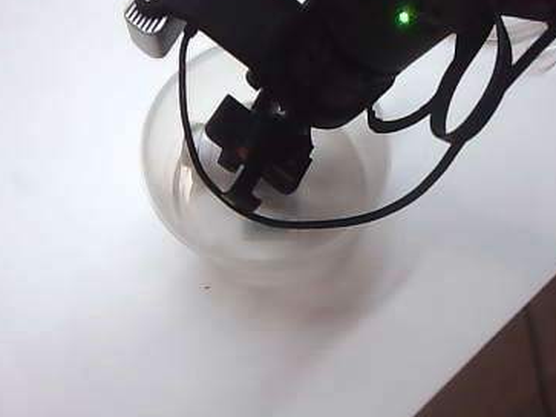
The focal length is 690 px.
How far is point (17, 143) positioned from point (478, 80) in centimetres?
34.2

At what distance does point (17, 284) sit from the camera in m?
0.481

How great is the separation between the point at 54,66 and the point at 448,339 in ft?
1.144

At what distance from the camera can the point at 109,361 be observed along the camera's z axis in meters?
0.463

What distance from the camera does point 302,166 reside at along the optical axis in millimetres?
382

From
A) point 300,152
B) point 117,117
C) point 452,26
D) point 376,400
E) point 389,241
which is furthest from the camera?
point 117,117

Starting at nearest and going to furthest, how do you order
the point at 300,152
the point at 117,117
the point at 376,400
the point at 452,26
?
the point at 452,26
the point at 300,152
the point at 376,400
the point at 117,117

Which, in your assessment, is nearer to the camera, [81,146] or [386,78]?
[386,78]

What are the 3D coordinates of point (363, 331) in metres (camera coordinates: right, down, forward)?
(0.058, 0.083, 0.465)

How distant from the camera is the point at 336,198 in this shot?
49.3cm

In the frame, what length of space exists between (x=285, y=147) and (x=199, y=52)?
0.180 metres

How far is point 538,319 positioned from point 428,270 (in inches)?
33.03

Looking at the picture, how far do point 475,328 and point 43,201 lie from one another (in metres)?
0.313

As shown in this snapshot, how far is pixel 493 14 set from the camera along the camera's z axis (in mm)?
245

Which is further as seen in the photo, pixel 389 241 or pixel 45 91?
pixel 45 91

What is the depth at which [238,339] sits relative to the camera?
465 mm

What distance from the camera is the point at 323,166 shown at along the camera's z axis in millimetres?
500

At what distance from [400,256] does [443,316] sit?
0.163 ft

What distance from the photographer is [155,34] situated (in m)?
0.358

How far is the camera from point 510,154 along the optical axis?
501 millimetres

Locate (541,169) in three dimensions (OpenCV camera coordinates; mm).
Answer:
(189, -28, 496)

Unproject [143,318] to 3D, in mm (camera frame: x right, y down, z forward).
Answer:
(-91, 74, 471)

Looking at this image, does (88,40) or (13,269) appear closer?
(13,269)
